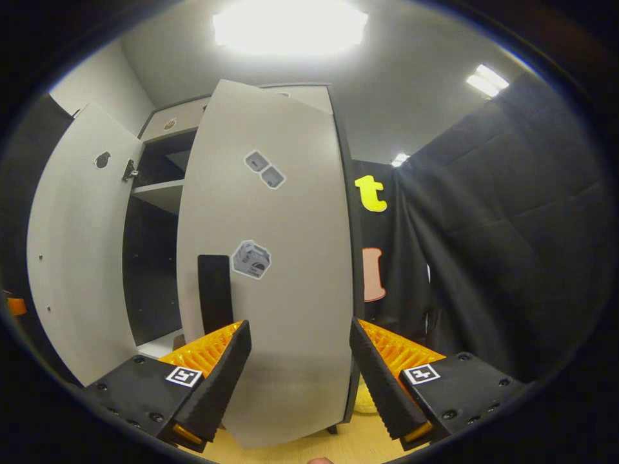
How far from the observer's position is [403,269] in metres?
1.08

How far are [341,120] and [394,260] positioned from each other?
3.071 ft

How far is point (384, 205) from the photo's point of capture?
1.19 m

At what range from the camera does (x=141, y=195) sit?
0.38m

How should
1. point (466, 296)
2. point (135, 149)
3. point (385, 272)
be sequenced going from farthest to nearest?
point (385, 272) > point (466, 296) > point (135, 149)

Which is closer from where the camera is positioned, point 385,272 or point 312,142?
point 312,142

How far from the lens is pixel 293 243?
30.2 centimetres

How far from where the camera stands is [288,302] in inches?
11.16

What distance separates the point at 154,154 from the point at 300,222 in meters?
0.48

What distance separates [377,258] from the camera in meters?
1.07

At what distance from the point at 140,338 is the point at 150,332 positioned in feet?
0.16

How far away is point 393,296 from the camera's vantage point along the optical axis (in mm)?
1040

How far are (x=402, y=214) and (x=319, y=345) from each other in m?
1.10

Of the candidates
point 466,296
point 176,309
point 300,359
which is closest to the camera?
point 300,359

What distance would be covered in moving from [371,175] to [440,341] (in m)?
1.22

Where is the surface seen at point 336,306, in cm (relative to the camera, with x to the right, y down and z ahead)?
(4.5, 13.4, 30.7)

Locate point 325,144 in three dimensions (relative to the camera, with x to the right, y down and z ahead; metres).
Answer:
(0.032, -0.188, 0.360)

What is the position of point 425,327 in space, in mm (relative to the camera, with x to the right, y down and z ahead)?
(691, 625, 962)

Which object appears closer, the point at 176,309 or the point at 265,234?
the point at 265,234

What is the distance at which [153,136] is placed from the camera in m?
0.37

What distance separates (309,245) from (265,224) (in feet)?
0.24

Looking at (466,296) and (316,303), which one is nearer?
(316,303)

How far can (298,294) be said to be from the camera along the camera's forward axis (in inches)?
11.46
